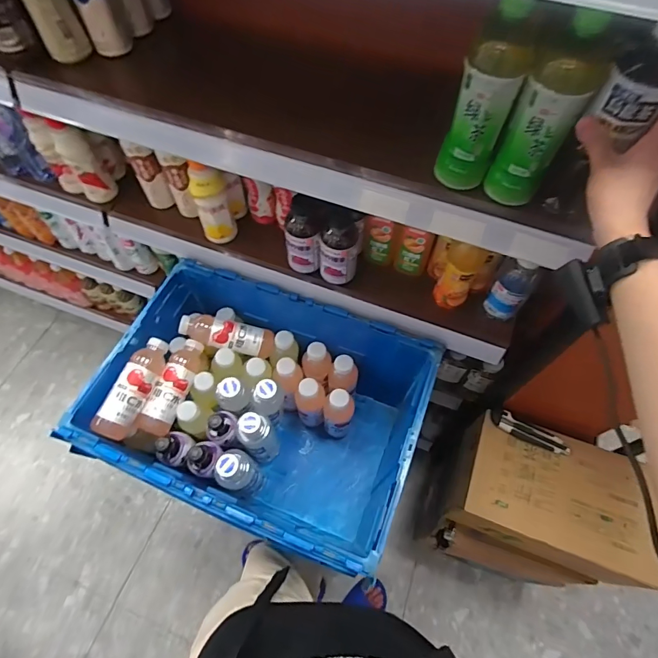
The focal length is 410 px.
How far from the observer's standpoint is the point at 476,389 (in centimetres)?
92.3

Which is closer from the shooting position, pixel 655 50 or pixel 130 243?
pixel 655 50

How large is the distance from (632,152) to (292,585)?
798mm

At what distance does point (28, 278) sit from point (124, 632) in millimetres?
1215

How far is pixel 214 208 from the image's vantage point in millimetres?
801

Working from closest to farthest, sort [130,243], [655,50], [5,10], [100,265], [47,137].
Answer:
1. [655,50]
2. [5,10]
3. [47,137]
4. [130,243]
5. [100,265]

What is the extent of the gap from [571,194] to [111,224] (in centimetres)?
91.7

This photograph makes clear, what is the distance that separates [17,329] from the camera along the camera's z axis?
5.470 ft

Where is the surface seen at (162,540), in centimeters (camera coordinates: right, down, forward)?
(-52.3, 66.4, 130.1)

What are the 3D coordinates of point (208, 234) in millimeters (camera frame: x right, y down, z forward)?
(-250, -196, 856)

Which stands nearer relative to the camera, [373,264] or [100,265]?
[373,264]

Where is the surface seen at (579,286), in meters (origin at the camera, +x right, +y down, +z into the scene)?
(0.251, -0.042, 0.406)

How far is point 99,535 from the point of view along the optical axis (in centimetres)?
131.3

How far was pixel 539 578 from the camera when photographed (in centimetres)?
94.5

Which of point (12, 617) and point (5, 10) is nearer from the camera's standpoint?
point (5, 10)

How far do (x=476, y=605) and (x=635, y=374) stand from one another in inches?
45.84

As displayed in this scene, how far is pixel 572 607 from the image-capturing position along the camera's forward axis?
1.163 metres

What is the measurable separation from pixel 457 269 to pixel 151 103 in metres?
0.637

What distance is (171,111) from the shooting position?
2.556 ft

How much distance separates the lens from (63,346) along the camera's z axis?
1.634 metres

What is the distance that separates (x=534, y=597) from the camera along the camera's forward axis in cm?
120.4

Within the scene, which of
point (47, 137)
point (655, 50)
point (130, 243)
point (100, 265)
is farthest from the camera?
point (100, 265)

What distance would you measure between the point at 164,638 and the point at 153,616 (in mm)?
68
